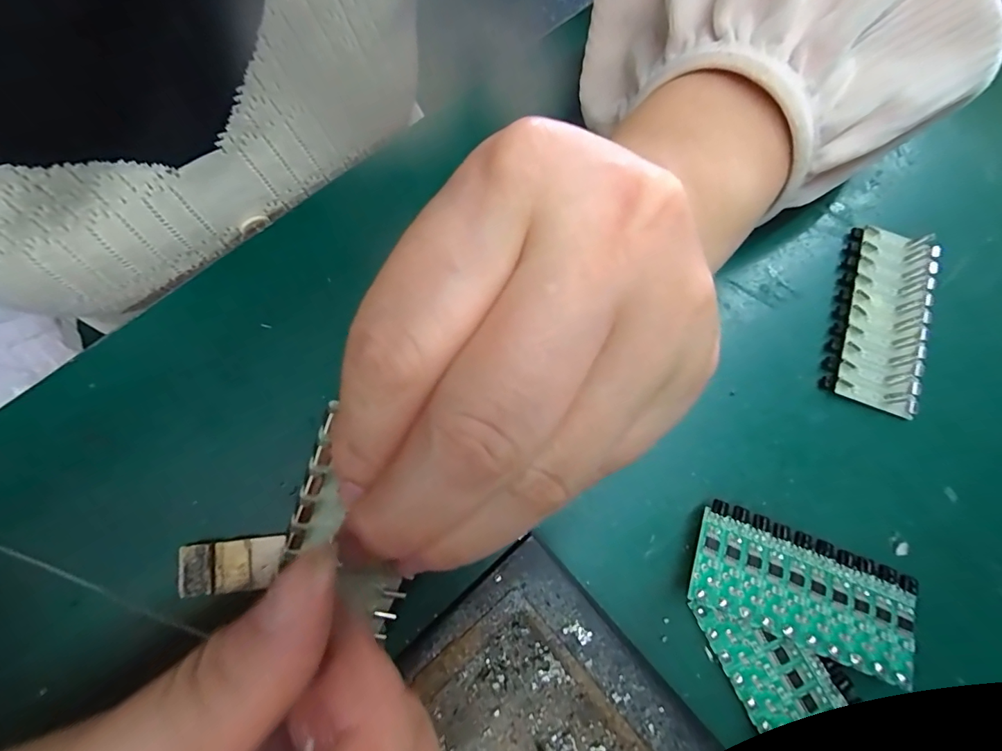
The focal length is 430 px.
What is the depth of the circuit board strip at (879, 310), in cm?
18.5
